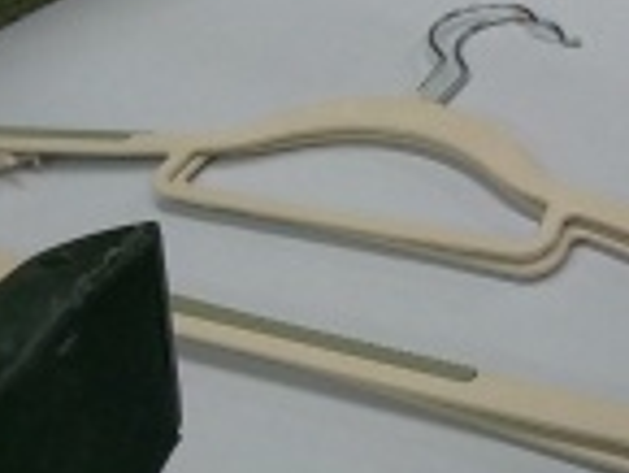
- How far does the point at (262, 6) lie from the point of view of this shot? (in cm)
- Roughly 46.6cm.
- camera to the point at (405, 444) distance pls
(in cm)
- Close to 25.4cm.
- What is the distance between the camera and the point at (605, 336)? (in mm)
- 263mm.
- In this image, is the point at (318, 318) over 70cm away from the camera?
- no
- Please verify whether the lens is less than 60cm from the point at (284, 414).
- yes
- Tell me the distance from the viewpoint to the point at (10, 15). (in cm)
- It's 50.3cm away.
